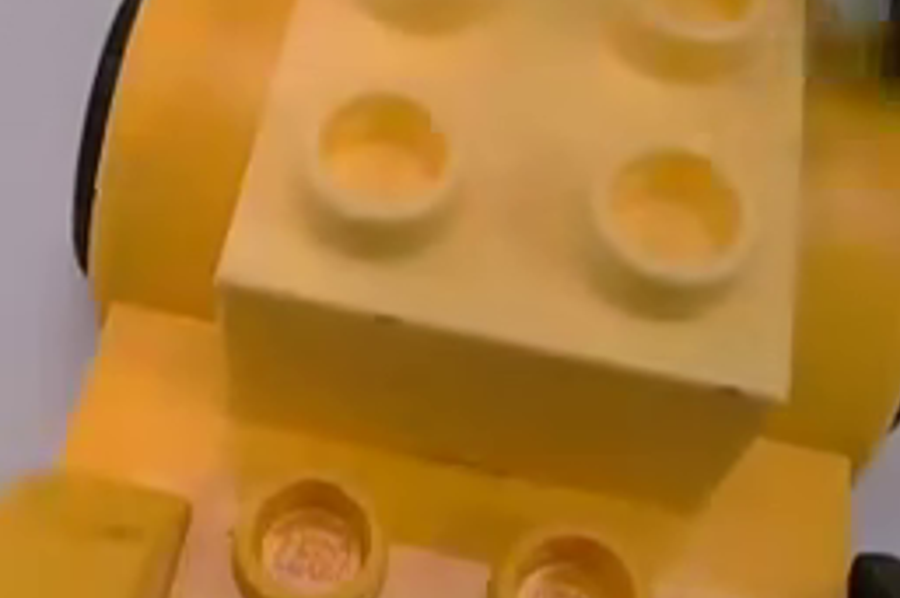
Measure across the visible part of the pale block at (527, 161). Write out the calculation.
True size ≈ 2.9 cm
Opposite edges: (266, 119), (795, 206)
Apparent size = √((795 - 266)² + (206 - 119)²) = 536 px
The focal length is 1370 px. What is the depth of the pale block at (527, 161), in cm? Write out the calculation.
Distance = focal length · true size / apparent size = 1370 · 2.9 / 536 = 7.4 cm
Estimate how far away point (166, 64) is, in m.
0.086
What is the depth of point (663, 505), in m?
0.082
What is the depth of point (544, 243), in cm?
7.3
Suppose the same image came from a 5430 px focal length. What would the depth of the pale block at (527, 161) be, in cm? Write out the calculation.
Distance = focal length · true size / apparent size = 5430 · 2.9 / 536 = 29.4 cm
